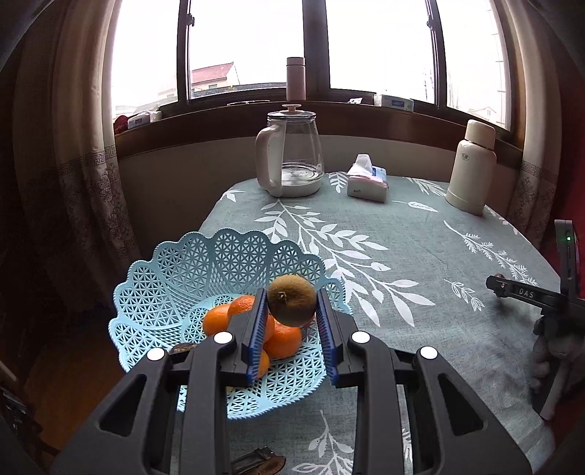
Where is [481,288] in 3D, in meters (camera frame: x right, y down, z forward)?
(0.294, 0.075, 0.248)

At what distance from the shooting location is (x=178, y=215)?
0.83 metres

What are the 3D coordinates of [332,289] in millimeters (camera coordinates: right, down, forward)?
(43, 50, 219)

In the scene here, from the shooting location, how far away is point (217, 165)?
0.73 metres

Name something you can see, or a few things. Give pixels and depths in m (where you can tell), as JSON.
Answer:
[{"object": "brown kiwi", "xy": [291, 305], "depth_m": 0.110}, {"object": "pink bottle", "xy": [295, 79], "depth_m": 0.599}, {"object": "glass kettle", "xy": [291, 161]}, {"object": "light blue lattice basket", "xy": [190, 270], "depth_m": 0.248}, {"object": "cream thermos", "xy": [472, 168], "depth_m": 0.411}, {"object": "tissue pack", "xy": [368, 179], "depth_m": 0.474}]

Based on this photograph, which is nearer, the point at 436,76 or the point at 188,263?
the point at 188,263

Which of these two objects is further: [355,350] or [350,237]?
[350,237]

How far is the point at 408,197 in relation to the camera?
1.680 ft

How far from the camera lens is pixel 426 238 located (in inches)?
14.10

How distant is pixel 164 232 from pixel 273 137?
72.1cm

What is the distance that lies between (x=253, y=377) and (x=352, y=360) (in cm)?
3.7

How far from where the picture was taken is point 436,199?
50.5cm

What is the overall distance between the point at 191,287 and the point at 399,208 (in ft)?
1.40

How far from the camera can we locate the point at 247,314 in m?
0.10

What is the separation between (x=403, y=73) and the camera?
26.06 inches

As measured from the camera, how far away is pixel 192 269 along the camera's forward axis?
251mm

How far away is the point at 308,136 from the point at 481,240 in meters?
0.45
